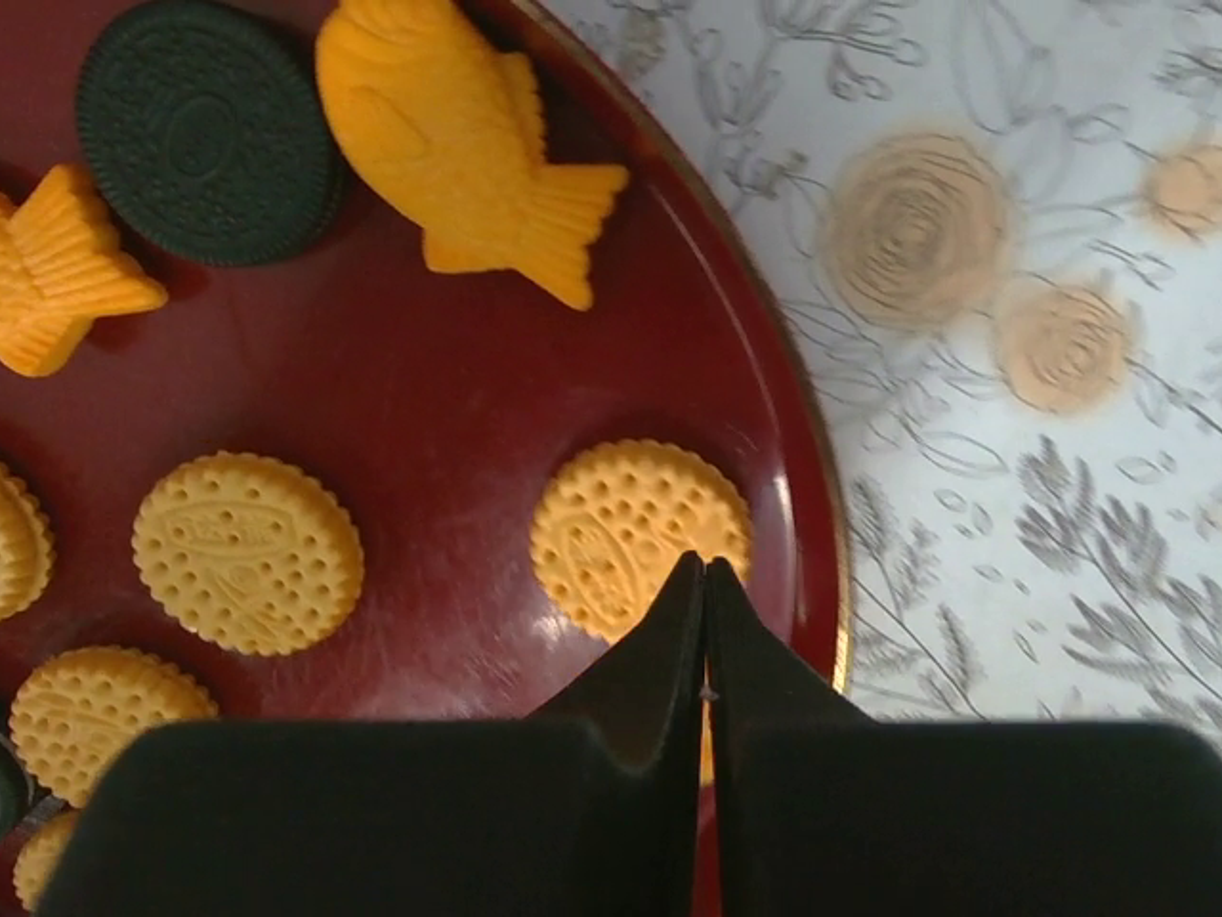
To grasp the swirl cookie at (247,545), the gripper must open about 4.7 cm.
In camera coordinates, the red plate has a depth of 17.3 cm.
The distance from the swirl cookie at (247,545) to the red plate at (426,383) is 5.4 cm.
